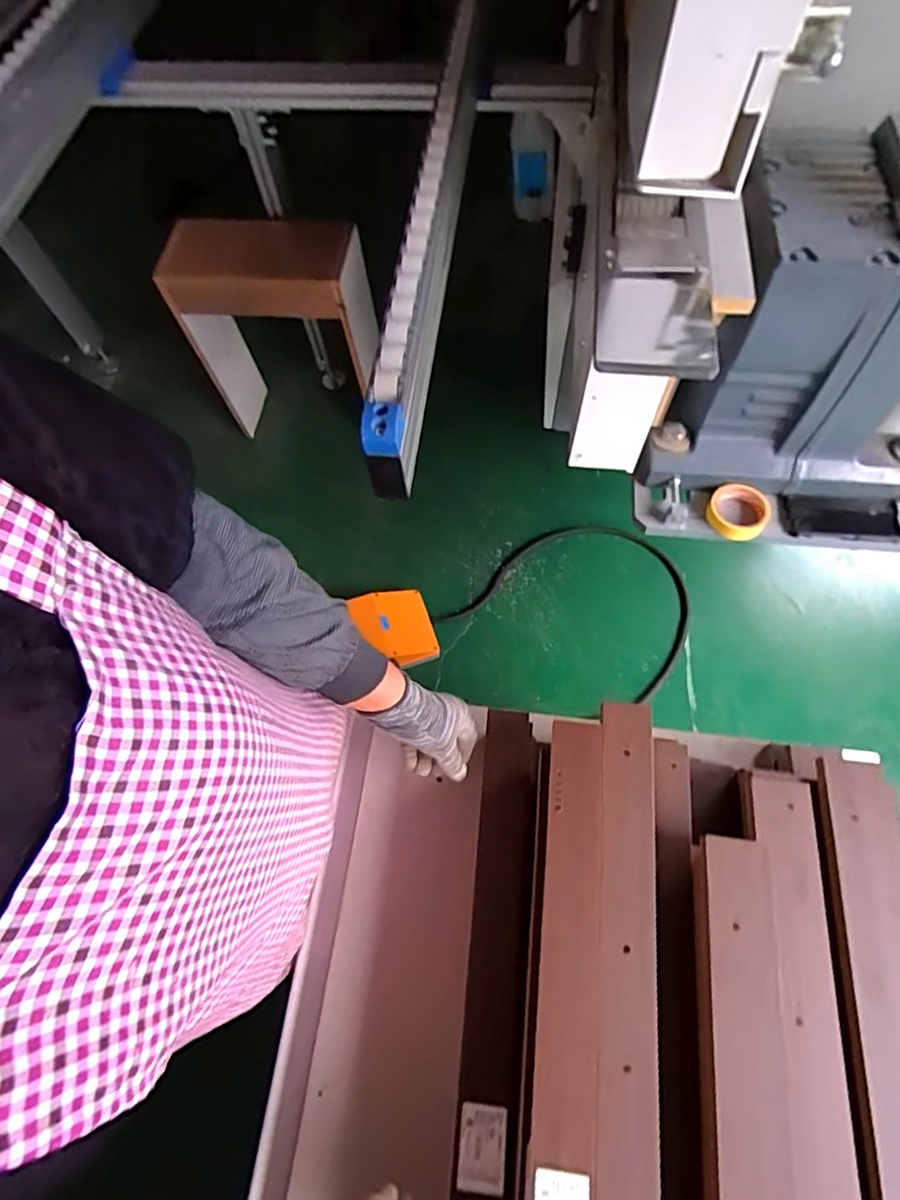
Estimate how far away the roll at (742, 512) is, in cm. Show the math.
Opposite edges: (704, 513), (772, 513)
Real size: about 10.9 cm
Apparent size = 772 - 704 = 68 px
Focal length: about 580 px
Distance from the camera = focal length * real size / apparent size = 580 * 10.9 / 68 = 93.0 cm
